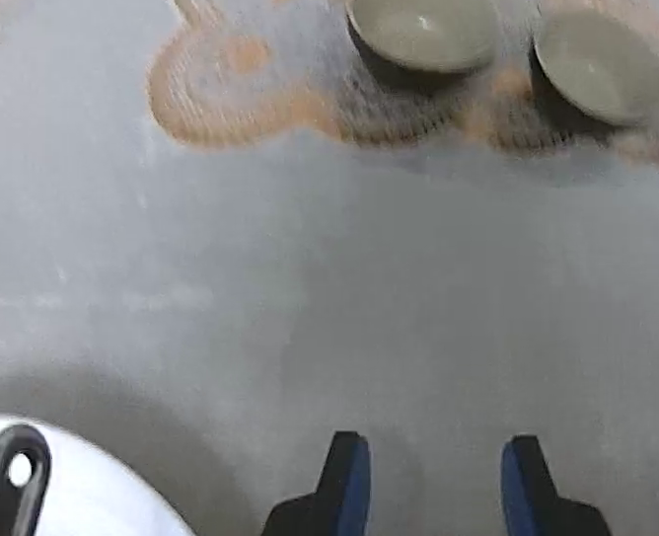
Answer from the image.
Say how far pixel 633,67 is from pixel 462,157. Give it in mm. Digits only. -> 85
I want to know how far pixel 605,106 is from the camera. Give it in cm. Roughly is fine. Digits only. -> 22
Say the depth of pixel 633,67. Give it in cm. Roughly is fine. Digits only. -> 22
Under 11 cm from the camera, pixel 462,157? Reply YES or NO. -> NO
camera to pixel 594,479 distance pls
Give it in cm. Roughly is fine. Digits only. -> 18
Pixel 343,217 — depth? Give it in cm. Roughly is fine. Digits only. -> 21
